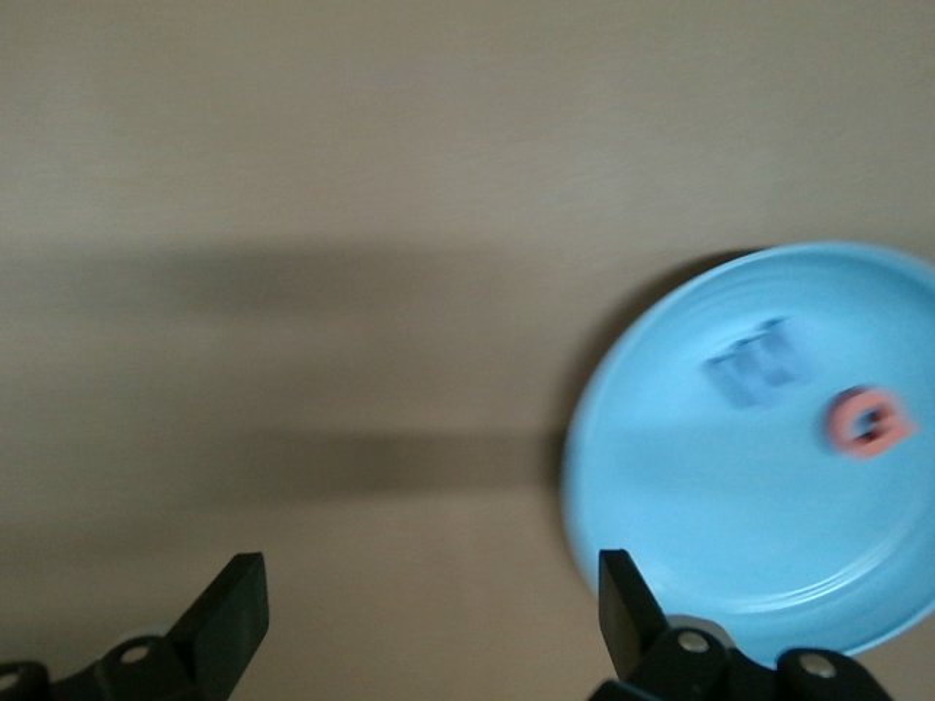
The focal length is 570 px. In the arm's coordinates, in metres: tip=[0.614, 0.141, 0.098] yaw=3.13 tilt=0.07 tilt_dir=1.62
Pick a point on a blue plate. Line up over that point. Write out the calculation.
Blue plate: at (770, 533)
Spot straight below the gripper: (444, 440)
Gap right in the picture ≈ 0.157 m
Gap up in the picture ≈ -0.050 m
Picture right, in the arm's axes = (cos(yaw), sin(yaw)) = (cos(3.13), sin(3.13)) = (-1.000, 0.012)
Picture up, in the arm's axes = (-sin(yaw), cos(yaw)) = (-0.012, -1.000)
Move = gap right × picture right + gap up × picture up = 0.157 × (-1.000, 0.012) + (-0.050) × (-0.012, -1.000) = (-0.156, 0.052) m
Goal = tip + move = (0.614, 0.141) + (-0.156, 0.052) = (0.458, 0.193) m
Distance to move = √((-0.156)² + 0.052²) = 0.164 m
Already lined up (within 0.02 m)? 0.164 ≥ 0.02, so no
